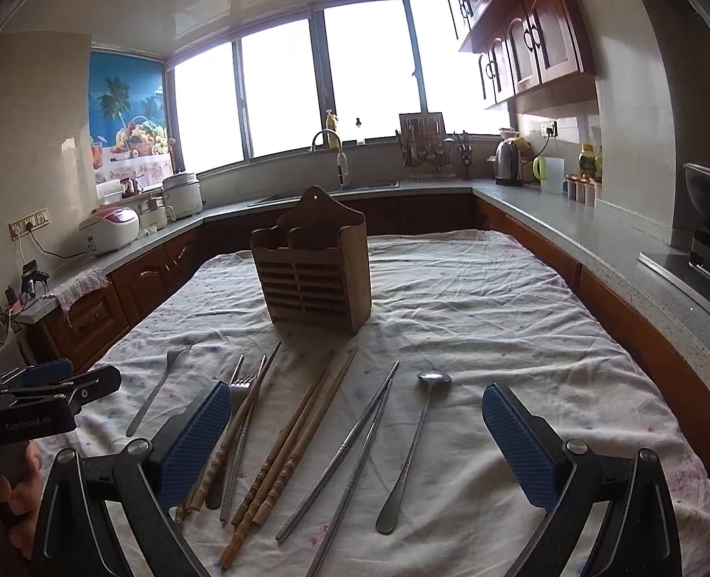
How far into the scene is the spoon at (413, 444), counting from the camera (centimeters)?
Around 22 centimeters
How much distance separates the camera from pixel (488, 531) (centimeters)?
Around 14 centimeters
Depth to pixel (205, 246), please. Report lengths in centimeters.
Around 156 centimeters
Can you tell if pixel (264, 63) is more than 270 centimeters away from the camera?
Nope
